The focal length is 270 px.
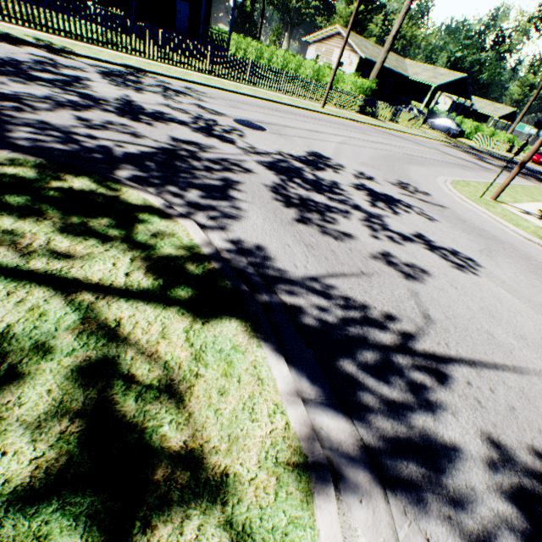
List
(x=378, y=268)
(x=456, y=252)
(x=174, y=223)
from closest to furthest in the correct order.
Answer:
1. (x=174, y=223)
2. (x=378, y=268)
3. (x=456, y=252)

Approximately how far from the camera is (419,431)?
216 centimetres

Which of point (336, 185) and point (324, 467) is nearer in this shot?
point (324, 467)

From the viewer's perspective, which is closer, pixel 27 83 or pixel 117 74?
pixel 27 83

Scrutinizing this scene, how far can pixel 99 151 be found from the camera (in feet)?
14.3

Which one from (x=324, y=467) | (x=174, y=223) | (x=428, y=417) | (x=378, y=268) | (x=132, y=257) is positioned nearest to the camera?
(x=324, y=467)

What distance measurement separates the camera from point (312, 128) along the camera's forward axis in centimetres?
1152

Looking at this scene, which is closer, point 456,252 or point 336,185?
point 456,252

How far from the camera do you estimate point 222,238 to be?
346 centimetres

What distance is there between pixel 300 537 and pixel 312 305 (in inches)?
74.8

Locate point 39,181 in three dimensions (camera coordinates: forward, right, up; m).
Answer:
(3.16, -2.70, 1.04)

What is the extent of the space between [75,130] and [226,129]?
3.79 m

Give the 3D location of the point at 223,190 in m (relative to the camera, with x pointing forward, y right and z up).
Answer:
(4.53, -0.79, 1.35)

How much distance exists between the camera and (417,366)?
2695 millimetres

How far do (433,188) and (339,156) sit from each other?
333 centimetres

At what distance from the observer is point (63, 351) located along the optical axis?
1.80 m

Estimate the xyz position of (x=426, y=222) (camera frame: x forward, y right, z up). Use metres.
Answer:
(6.20, 3.55, 1.11)

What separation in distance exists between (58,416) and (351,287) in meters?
3.02

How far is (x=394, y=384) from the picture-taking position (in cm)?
245

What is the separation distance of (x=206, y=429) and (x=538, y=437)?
2.95 meters

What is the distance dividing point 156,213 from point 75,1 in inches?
1185

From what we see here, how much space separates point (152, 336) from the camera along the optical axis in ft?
6.76

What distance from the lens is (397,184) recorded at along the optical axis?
8125mm
